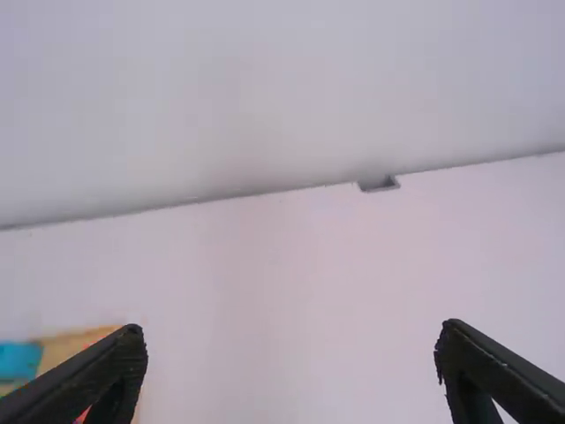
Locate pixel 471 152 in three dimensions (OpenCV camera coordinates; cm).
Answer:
(32.0, -11.1, 60.4)

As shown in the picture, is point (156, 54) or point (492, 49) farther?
point (492, 49)

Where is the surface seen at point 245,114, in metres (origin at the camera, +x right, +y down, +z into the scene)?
(-0.061, -0.139, 0.473)

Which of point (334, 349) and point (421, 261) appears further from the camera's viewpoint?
point (421, 261)

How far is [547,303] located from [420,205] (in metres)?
0.201

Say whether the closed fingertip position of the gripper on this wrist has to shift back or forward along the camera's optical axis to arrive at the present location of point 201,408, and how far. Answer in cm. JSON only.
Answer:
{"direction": "forward", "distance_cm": 23.3}

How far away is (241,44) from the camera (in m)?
0.409

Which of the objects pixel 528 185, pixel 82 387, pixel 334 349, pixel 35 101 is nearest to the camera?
pixel 82 387

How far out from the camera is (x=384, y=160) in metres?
0.578

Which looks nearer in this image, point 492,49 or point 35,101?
point 35,101

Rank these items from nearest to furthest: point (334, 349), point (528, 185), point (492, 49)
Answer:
1. point (334, 349)
2. point (492, 49)
3. point (528, 185)

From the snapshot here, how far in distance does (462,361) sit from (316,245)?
1.283 ft

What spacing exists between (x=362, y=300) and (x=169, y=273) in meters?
0.244

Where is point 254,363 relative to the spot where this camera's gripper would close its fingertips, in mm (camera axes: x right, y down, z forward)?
(-37, 120, 263)

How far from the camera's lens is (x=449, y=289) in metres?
0.420

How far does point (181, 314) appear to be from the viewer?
397mm

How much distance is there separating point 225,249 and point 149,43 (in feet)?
0.866

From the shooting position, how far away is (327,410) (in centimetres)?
32.7

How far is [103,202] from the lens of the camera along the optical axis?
0.526 meters

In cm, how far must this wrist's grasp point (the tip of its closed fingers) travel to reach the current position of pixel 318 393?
28.2

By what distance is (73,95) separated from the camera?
1.352ft

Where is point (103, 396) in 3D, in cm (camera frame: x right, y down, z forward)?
(-4.2, 4.1, 7.7)

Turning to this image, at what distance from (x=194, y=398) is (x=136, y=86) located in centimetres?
36.1

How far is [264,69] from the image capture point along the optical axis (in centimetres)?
43.5

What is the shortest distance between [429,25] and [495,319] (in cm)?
36.9

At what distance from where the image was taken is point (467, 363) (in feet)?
0.256

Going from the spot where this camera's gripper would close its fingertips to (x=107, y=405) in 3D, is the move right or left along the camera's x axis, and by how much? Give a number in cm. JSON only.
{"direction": "left", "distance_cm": 4.4}
